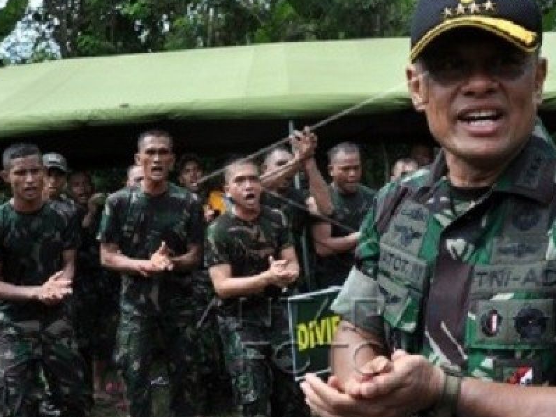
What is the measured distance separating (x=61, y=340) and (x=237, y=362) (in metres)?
1.04

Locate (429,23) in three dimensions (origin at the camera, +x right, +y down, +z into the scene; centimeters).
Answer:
(24, -30, 133)

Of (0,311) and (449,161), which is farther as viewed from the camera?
(0,311)

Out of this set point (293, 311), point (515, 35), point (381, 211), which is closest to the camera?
point (515, 35)

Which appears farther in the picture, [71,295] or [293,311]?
[71,295]

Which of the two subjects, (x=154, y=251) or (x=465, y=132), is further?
(x=154, y=251)

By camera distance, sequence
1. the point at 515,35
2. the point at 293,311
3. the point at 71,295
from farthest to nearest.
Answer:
the point at 71,295, the point at 293,311, the point at 515,35

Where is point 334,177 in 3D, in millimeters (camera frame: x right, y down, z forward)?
(418, -225, 6084)

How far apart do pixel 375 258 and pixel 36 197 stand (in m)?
3.71

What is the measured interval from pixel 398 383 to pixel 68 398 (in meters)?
4.14

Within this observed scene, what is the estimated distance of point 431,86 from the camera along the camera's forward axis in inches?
53.4

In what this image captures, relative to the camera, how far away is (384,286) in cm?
146

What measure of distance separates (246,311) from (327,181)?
4186 mm

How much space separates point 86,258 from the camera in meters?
6.87

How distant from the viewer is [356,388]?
115cm

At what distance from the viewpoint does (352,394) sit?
116cm

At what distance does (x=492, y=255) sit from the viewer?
4.20 feet

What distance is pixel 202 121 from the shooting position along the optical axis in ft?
22.0

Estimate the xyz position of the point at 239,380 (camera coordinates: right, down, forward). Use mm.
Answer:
(-232, 1030, 4964)

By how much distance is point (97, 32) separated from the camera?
17238 millimetres

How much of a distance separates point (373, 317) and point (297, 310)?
2.62 meters

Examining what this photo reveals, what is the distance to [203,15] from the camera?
53.7ft

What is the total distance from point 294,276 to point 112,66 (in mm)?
4336
